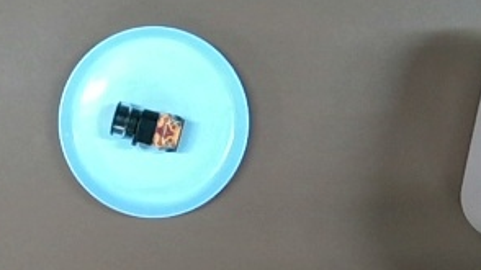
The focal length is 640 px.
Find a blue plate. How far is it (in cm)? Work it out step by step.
Position in the image: (159, 69)
Edges: (153, 27), (153, 216)
Size in pixels = 216 − 27 = 189 px
True size ≈ 18.5 cm
Depth = focal length × true size / size in pixels = 640 × 18.5 / 189 = 62.6 cm
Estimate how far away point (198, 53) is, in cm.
61.5
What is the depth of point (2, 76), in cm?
63.2
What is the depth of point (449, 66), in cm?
62.7
